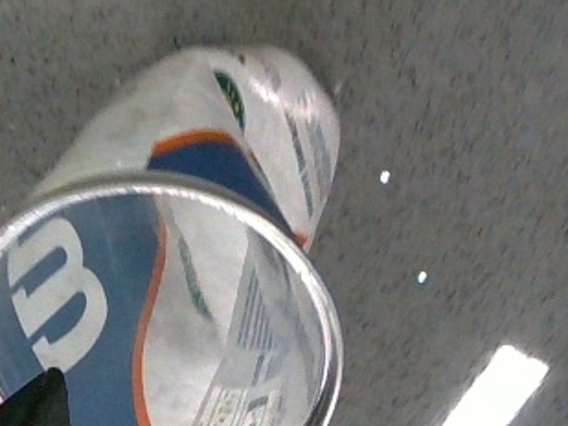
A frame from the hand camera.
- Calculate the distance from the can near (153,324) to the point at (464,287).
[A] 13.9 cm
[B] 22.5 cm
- [B] 22.5 cm
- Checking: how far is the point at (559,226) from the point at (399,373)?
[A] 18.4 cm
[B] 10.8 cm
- [B] 10.8 cm
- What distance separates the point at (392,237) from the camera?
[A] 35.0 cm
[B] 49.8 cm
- [A] 35.0 cm
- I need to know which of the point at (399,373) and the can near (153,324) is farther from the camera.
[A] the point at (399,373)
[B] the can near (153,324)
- [A] the point at (399,373)
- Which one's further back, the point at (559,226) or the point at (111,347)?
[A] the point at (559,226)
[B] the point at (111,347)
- [A] the point at (559,226)
